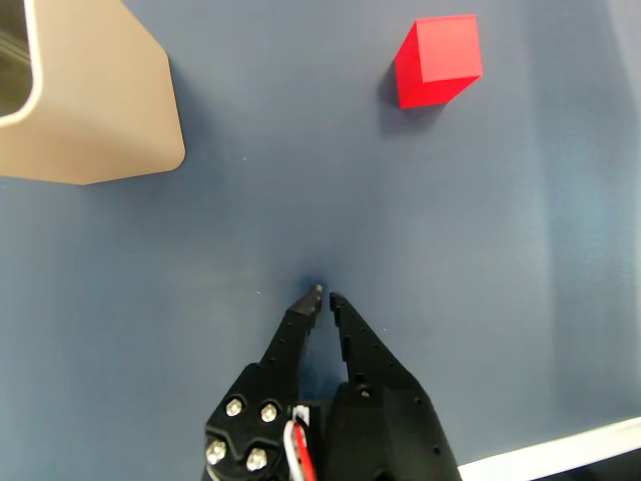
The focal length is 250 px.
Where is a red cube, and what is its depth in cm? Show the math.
Location: (438, 61)
Edges: (394, 65), (480, 55)
Size in the image = √((480 - 394)² + (65 - 55)²) = 87 px
Real size ≈ 4.6 cm
Distance from the camera = focal length · real size / size in the image = 250 · 4.6 / 87 = 13.2 cm
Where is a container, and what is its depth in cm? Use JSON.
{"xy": [84, 99], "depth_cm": 9.0}
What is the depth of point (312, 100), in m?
0.158
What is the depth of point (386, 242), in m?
0.162
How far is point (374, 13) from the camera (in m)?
0.155
